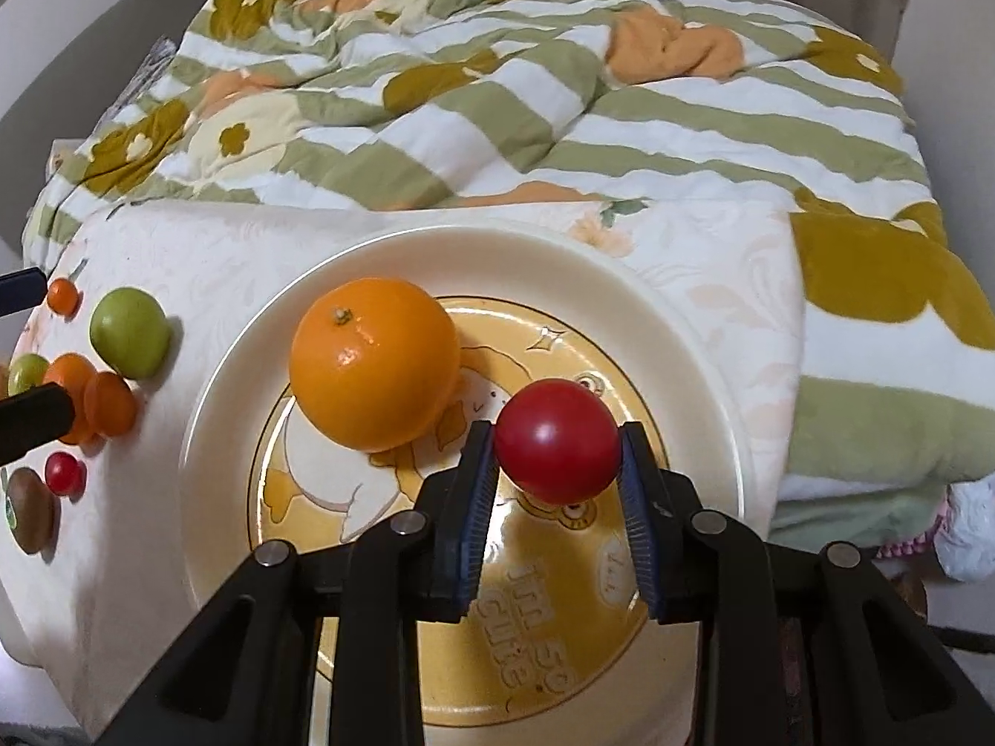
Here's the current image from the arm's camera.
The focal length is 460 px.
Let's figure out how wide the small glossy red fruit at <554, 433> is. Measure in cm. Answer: Roughly 3.2 centimeters.
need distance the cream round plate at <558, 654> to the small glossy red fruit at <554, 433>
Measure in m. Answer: roughly 0.079 meters
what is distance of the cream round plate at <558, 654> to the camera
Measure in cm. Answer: Around 11.4 centimeters.
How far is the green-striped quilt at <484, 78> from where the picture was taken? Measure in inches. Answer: About 19.6 inches from the camera.
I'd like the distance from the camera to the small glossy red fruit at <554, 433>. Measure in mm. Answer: 102 millimeters from the camera.
